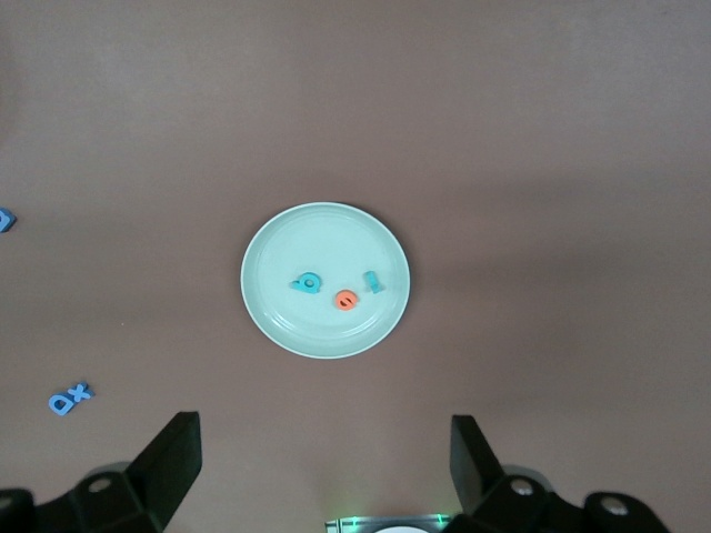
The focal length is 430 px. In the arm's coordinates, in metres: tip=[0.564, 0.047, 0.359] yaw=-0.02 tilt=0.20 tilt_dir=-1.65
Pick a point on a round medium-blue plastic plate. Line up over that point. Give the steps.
Round medium-blue plastic plate: pixel (334, 241)
Spot straight below the gripper: (349, 224)
Offset right in the image: about -0.018 m
Offset up in the image: about -0.020 m
Image right, in the arm's axes = (cos(yaw), sin(yaw)) = (cos(-0.02), sin(-0.02)) = (1.000, -0.020)
Image up, in the arm's axes = (-sin(yaw), cos(yaw)) = (0.020, 1.000)
Move = offset right * image right + offset up * image up = -0.018 * (1.000, -0.020) + (-0.020) * (0.020, 1.000) = (-0.018, -0.020) m
Goal = tip + move = (0.564, 0.047) + (-0.018, -0.020) = (0.546, 0.027) m
Distance to move = sqrt((-0.018)^2 + (-0.020)^2) = 0.027 m
Lined up already (within 0.02 m)? 0.027 >= 0.02, so no
